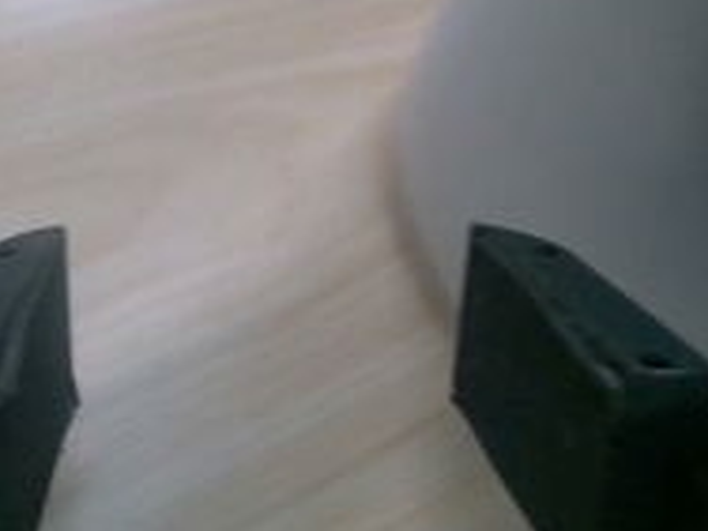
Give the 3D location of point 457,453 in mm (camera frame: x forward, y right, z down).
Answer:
(163, 18, 36)

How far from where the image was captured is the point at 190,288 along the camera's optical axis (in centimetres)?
16.1

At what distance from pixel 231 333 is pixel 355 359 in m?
0.026

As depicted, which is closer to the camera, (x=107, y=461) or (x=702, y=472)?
(x=702, y=472)

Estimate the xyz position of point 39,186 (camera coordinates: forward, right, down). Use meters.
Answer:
(0.155, -0.063, -0.016)

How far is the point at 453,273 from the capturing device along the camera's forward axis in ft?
0.573

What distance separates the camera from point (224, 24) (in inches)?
7.24

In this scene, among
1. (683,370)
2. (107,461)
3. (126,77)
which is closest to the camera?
(683,370)

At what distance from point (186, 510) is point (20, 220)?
0.209ft

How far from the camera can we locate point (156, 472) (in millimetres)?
143

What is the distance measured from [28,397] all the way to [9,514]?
12mm

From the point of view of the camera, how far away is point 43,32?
0.548ft

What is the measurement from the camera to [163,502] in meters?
0.141

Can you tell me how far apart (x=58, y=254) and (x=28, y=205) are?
5.8 cm

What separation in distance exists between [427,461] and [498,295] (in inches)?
2.77

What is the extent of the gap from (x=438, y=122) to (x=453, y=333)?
0.145ft

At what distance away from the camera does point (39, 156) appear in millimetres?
158

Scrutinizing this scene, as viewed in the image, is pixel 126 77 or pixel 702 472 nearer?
pixel 702 472

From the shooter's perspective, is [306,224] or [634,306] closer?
[634,306]

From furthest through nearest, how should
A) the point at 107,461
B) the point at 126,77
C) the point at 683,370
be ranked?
the point at 126,77
the point at 107,461
the point at 683,370

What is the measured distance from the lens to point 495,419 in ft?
0.327

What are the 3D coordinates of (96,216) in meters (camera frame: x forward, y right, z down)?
(0.158, -0.052, -0.010)

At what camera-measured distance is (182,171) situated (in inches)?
6.67
